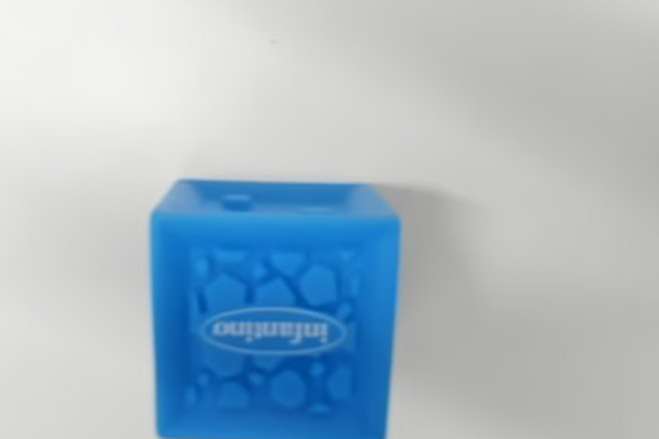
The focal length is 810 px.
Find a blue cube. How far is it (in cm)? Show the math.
Position in the image: (274, 274)
Edges: (154, 308), (393, 314)
Apparent size = sqrt((393 - 154)**2 + (314 - 308)**2) = 239 px
True size ~ 5.3 cm
Depth = focal length * true size / apparent size = 810 * 5.3 / 239 = 18.0 cm
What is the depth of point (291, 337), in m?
0.183
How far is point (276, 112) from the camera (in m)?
0.219
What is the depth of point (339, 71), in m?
0.216
